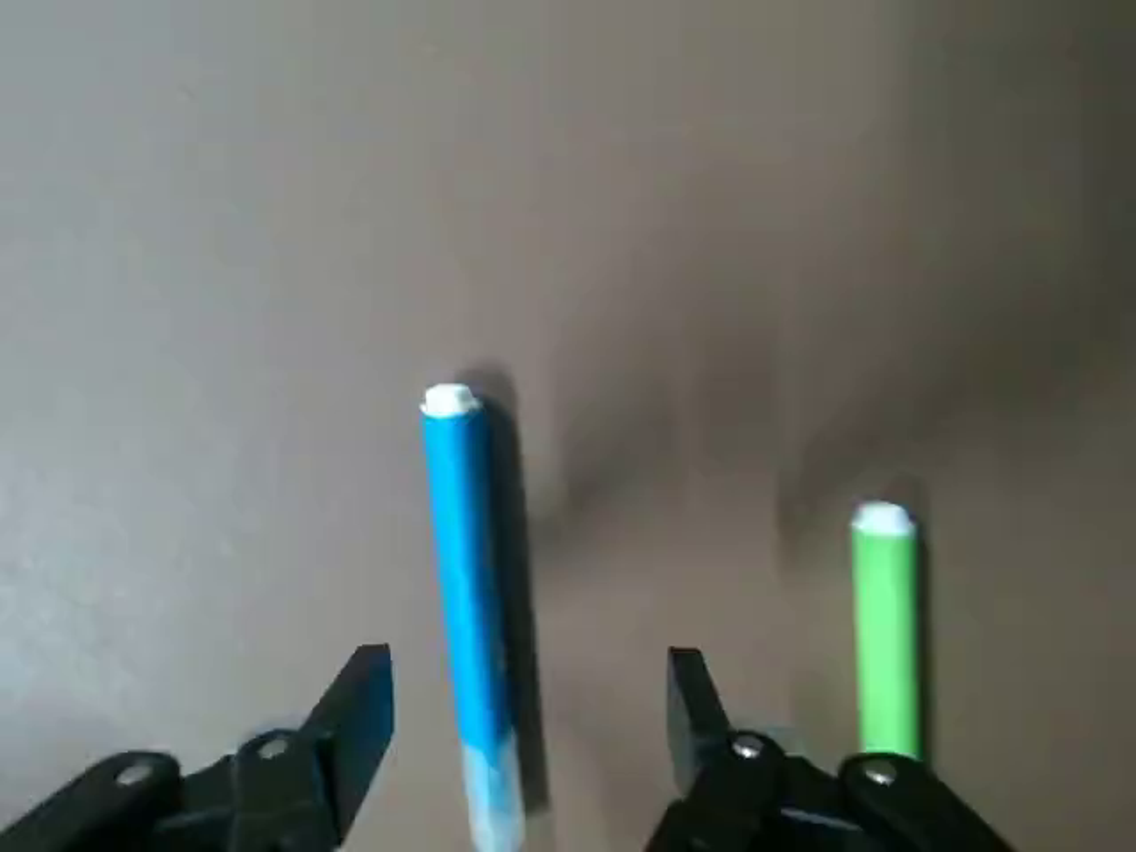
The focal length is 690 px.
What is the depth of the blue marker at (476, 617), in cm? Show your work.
Actual span ≈ 1.5 cm
Edges: (444, 620), (499, 615)
Span in the image = sqrt((499 - 444)^2 + (620 - 615)^2) = 55 px
Distance = focal length * actual span / span in the image = 690 * 1.5 / 55 = 18.8 cm
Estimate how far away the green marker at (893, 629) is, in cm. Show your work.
Actual span ≈ 1.6 cm
Edges: (856, 630), (916, 629)
Span in the image = sqrt((916 - 856)^2 + (630 - 629)^2) = 60 px
Distance = focal length * actual span / span in the image = 690 * 1.6 / 60 = 18.4 cm
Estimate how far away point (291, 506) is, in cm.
18.4
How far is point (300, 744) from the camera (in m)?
0.105
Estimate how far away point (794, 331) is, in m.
0.185
